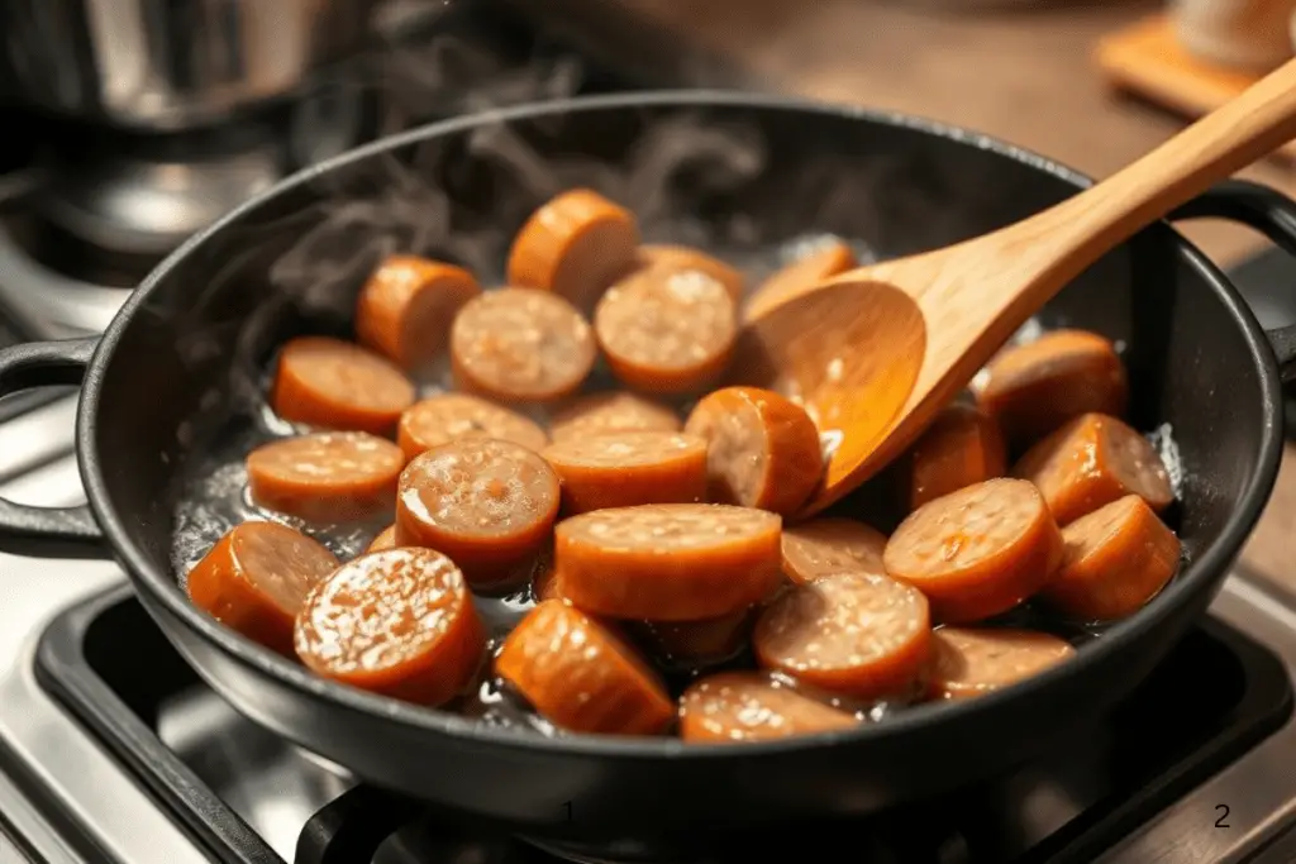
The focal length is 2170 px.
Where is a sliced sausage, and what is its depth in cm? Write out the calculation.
Pixel: (667, 561)
Edges: (556, 563), (776, 555)
Size in the image = √((776 − 556)² + (563 − 555)²) = 220 px
True size ≈ 4.7 cm
Distance from the camera = focal length × true size / size in the image = 2170 × 4.7 / 220 = 46.4 cm
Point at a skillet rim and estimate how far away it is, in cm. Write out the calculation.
Pixel: (622, 743)
Edges: (86, 471), (1275, 452)
Size in the image = √((1275 − 86)² + (471 − 452)²) = 1189 px
True size ≈ 23.9 cm
Distance from the camera = focal length × true size / size in the image = 2170 × 23.9 / 1189 = 43.6 cm
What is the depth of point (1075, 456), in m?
0.535
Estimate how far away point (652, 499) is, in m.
0.512
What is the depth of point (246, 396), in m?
0.602
